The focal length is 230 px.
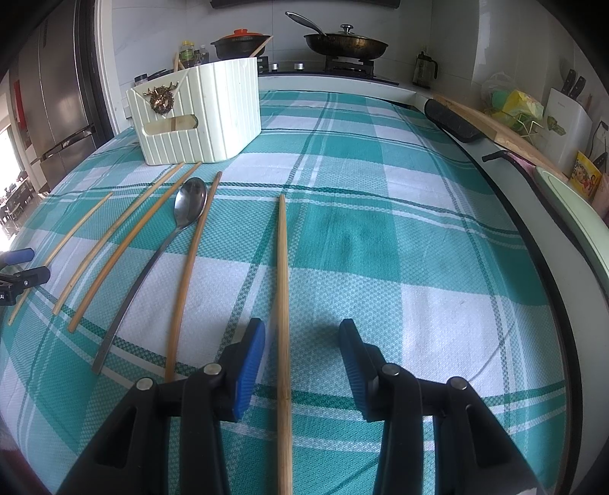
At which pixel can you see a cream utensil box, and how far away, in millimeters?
(198,114), 202 millimeters

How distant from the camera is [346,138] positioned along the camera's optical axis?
0.976ft

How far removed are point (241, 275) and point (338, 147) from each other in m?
0.219

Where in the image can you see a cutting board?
[494,129]

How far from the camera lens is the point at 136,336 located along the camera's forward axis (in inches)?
4.60

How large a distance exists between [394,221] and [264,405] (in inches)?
6.48

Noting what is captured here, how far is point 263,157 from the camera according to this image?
25.8 cm

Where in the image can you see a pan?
[342,45]

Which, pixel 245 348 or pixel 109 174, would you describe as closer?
pixel 245 348

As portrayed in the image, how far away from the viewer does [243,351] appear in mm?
89

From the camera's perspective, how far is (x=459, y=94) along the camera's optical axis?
1.730 feet

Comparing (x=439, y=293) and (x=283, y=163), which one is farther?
(x=283, y=163)

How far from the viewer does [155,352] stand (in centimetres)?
11.2

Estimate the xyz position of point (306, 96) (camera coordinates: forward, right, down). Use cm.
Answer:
(50.2, 1.6, -43.9)

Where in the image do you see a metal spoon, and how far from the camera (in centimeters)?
[190, 201], 17.8 centimeters

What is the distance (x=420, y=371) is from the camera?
0.347 ft

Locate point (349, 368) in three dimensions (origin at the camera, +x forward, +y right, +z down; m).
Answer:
(0.092, 0.021, 0.045)

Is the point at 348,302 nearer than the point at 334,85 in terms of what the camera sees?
Yes

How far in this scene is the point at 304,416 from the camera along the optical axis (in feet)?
0.312

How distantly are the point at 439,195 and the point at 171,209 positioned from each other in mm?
275
